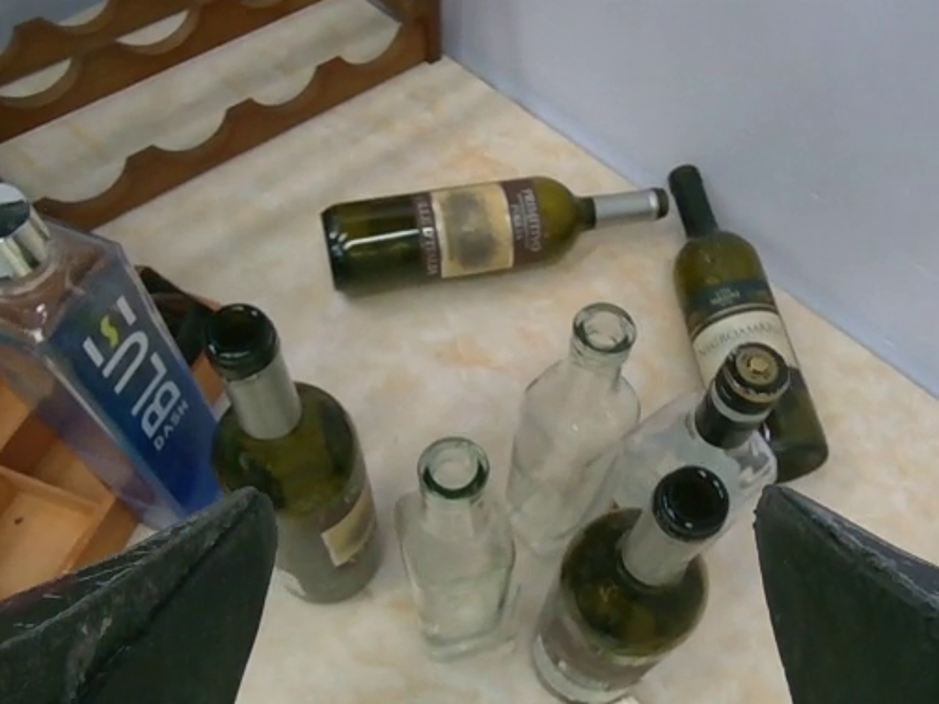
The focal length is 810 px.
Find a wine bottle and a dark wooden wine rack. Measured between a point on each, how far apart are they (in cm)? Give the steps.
Wine bottle: pixel (720, 276), depth ≈ 64.2 cm
Dark wooden wine rack: pixel (110, 62), depth ≈ 59.8 cm
Difference across the image ≈ 49.0 cm
Depth difference = 64.2 − 59.8 = 4.4 cm
Straight-line distance = √(difference across the image² + depth difference²) = √(49.0² + 4.4²) = 49.2 cm
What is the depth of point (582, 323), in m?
0.376
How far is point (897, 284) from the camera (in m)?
0.661
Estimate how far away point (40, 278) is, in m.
0.329
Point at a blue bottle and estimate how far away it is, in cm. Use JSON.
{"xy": [45, 306], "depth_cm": 33.2}
